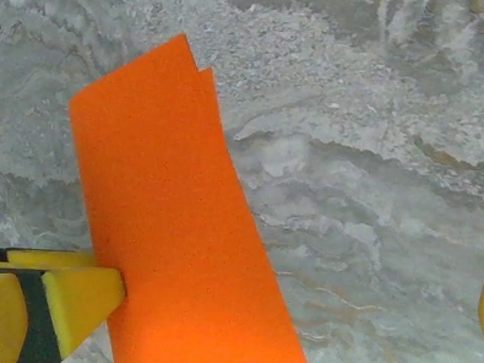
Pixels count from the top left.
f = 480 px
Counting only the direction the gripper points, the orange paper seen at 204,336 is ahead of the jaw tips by 0.09 metres.
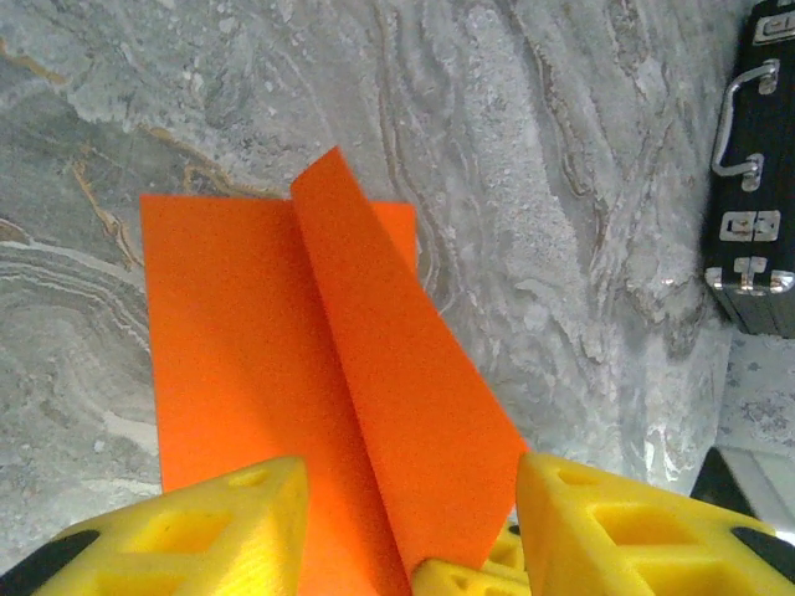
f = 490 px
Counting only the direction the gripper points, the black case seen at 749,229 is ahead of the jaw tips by 0.33 metres.
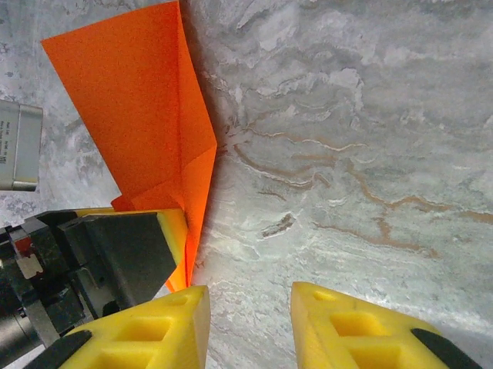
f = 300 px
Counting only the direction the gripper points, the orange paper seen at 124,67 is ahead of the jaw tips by 0.12 metres.
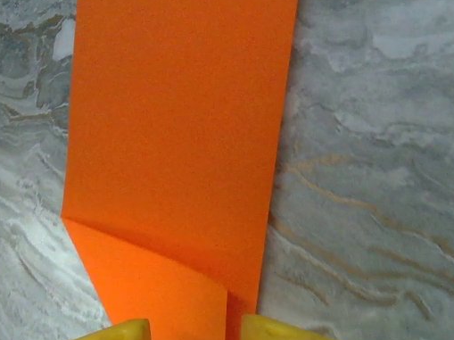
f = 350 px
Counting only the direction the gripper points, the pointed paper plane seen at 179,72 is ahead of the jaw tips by 0.06 metres.
